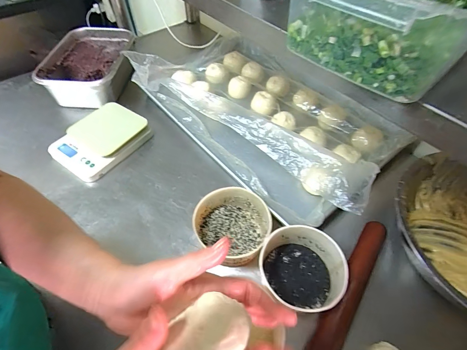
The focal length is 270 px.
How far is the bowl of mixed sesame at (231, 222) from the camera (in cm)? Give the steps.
Endpoints: (192, 224), (272, 224)
Real size ≈ 14.4 cm
Size in pixels = 272 − 192 = 80 px
Depth = focal length × real size ÷ size in pixels = 270 × 14.4 ÷ 80 = 48.6 cm
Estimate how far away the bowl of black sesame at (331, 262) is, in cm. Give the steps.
Endpoints: (258, 268), (348, 268)
Real size ≈ 14.8 cm
Size in pixels = 348 − 258 = 90 px
Depth = focal length × real size ÷ size in pixels = 270 × 14.8 ÷ 90 = 44.4 cm
